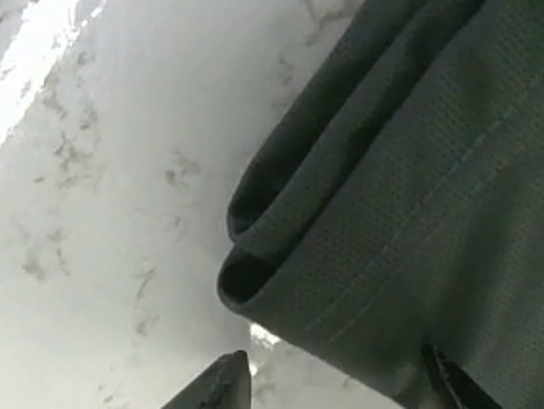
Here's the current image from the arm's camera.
From this vantage point, how far off is the spot at pixel (75, 177)?
1: 5.5 inches
2: 3.8 inches
1
Please tell me the depth of the spot at pixel (252, 168) as seen from the camera.
1: 54.4 inches
2: 5.2 inches
3: 24.9 inches
4: 11.4 inches
2
am i right that the spot at pixel (482, 88) is further from camera than the spot at pixel (147, 352)
1: No
2: Yes
1
Depth check: which is nearer the camera, the spot at pixel (200, 69) or the spot at pixel (253, 362)?
1: the spot at pixel (200, 69)
2: the spot at pixel (253, 362)
1
What's the z-distance of the spot at pixel (202, 63) from the camera?
1: 8.1 inches
2: 5.2 inches
2
What's the spatial distance between the spot at pixel (200, 69) and the spot at pixel (147, 352)?
1: 1.5 inches
2: 2.3 inches
2
Based on this photo, what's the distance between the spot at pixel (482, 88) and the spot at pixel (252, 168)?
1: 0.3 inches
2: 1.6 inches
3: 0.5 inches
4: 0.9 inches
2
